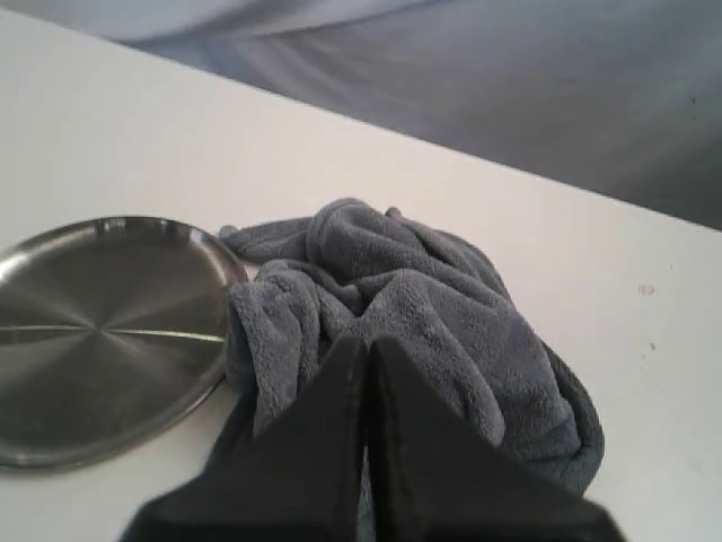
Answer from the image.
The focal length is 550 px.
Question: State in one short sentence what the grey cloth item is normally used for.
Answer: It is normally used for drying or wiping things.

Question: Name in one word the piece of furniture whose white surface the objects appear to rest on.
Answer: Table

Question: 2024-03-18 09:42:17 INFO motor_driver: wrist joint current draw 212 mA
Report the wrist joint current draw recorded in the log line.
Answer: 212 mA

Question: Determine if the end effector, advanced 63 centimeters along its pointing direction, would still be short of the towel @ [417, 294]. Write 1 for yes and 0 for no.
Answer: 0

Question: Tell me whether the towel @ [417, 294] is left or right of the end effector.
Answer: Right.

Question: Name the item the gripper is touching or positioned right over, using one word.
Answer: Towel

